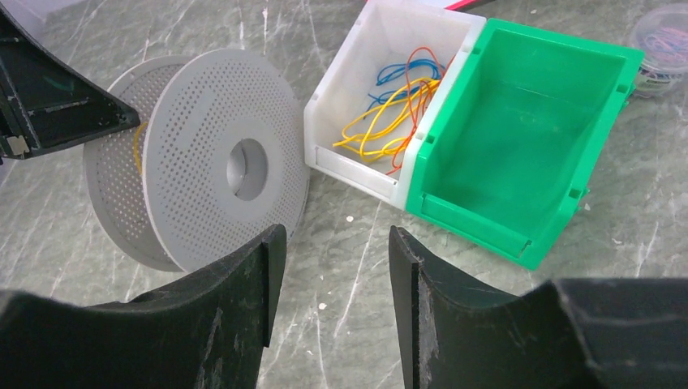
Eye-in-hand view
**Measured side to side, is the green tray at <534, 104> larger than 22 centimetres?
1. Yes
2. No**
2. No

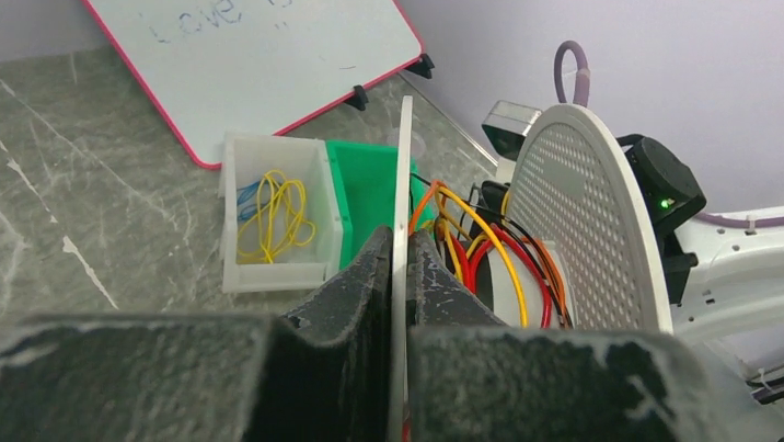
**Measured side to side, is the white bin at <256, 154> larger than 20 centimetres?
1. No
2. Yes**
1. No

